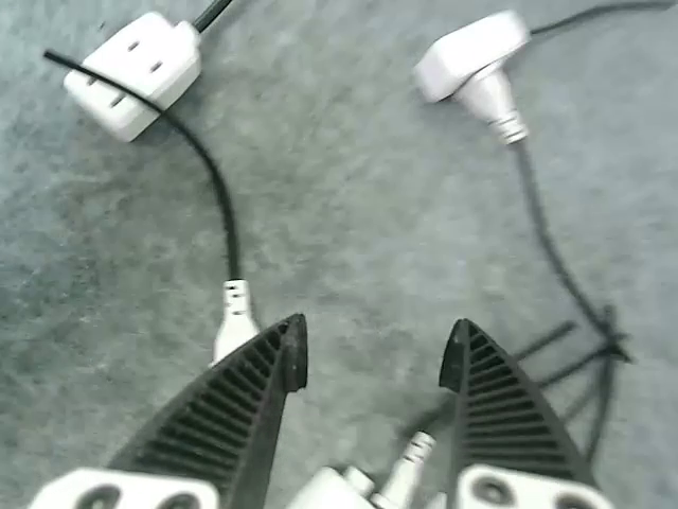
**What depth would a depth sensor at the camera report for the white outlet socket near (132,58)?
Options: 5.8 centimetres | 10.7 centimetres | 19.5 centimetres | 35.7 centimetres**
19.5 centimetres

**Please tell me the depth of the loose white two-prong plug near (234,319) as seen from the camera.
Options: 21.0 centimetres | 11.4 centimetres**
21.0 centimetres

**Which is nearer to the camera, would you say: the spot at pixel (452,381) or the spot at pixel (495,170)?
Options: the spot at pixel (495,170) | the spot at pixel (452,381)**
the spot at pixel (452,381)

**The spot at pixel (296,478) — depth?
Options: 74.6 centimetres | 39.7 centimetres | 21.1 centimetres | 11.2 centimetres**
21.1 centimetres

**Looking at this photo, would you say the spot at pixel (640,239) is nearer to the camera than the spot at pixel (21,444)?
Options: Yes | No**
No

